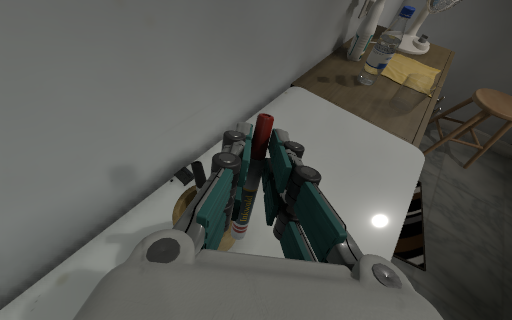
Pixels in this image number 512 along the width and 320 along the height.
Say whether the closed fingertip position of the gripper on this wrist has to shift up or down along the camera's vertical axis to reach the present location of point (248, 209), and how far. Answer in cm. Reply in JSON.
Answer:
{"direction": "down", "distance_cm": 4.7}

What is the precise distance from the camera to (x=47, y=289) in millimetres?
277

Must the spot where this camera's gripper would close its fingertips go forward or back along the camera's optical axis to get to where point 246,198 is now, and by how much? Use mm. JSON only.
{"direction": "forward", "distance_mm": 28}

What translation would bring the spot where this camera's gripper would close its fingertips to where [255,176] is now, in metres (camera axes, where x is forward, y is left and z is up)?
(0.016, 0.002, -0.013)

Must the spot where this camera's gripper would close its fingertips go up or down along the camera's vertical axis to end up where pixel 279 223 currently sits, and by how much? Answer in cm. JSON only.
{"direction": "down", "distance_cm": 3.7}

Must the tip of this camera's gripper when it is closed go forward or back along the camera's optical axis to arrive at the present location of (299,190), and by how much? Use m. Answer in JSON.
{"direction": "back", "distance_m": 0.052}

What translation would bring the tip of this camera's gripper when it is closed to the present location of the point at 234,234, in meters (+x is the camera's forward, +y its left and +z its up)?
(0.054, 0.025, -0.079)

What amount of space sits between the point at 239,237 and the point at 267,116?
0.134m

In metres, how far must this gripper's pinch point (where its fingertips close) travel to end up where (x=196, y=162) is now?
0.112

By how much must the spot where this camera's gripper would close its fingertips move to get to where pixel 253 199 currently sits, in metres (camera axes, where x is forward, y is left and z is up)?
(0.032, 0.004, -0.037)

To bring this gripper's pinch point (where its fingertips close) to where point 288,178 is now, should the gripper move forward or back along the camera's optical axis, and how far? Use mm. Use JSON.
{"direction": "back", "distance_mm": 33}

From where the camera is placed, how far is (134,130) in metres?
0.281

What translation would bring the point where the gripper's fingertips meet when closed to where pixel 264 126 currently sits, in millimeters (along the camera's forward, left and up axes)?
(-4, -5, 28)

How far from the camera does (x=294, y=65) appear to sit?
1.898 ft

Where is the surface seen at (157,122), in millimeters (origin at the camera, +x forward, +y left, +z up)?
(305, 161, 61)

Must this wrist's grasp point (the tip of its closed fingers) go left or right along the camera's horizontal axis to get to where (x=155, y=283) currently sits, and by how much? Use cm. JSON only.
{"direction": "left", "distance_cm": 2.2}

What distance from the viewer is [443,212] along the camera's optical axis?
120.4 centimetres

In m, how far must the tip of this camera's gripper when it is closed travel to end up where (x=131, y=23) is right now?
0.213
